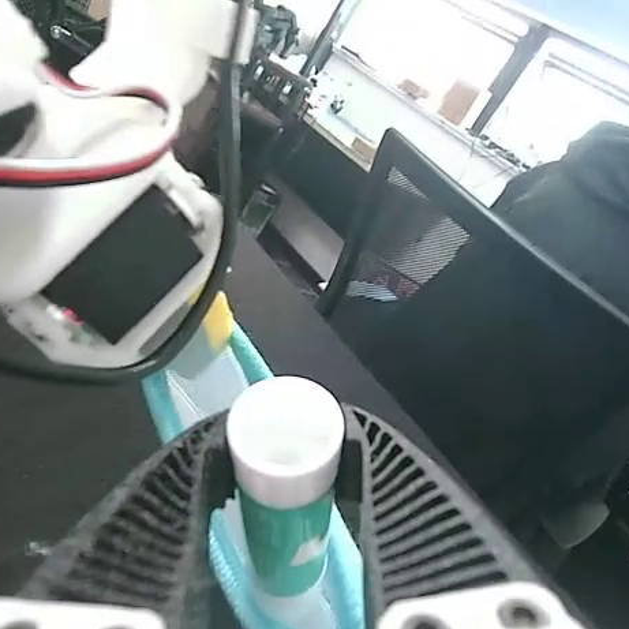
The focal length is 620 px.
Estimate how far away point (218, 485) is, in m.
0.12
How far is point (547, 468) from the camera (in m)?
0.73
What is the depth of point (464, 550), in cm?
8.9
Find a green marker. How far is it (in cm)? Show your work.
Location: (285, 422)
Endpoints: (238, 486), (332, 486)
Span in the image = 332 - 238 = 94 px
Physical span ≈ 1.8 cm
Depth = focal length × physical span / span in the image = 620 × 1.8 / 94 = 11.9 cm
